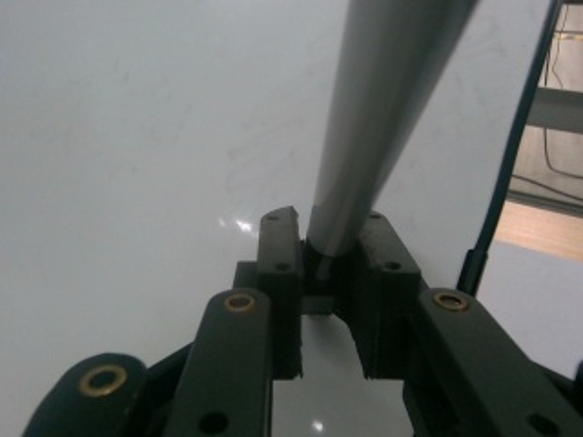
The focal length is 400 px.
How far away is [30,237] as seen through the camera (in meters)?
0.173

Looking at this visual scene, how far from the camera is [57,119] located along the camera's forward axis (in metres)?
0.192

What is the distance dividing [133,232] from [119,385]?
107mm

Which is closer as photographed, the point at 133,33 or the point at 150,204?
the point at 150,204

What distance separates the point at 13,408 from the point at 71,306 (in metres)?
0.043

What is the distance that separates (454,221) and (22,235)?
17.9 centimetres

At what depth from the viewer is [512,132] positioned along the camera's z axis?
0.114 m

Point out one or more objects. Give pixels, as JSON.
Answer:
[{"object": "slim grey marker", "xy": [374, 119]}]

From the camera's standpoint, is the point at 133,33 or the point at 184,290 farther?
the point at 133,33

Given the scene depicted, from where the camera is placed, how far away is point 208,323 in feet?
0.216

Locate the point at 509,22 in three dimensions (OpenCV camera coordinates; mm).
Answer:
(68, -62, 125)

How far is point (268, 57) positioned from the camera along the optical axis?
15.5cm

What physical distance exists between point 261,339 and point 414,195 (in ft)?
0.245

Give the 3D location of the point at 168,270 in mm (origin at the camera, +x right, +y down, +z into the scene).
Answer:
(-44, 19, 142)

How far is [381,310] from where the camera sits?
0.075m

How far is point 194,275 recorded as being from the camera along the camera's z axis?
0.138 m

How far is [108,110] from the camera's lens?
18.0 centimetres

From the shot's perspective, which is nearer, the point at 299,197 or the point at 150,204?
the point at 299,197
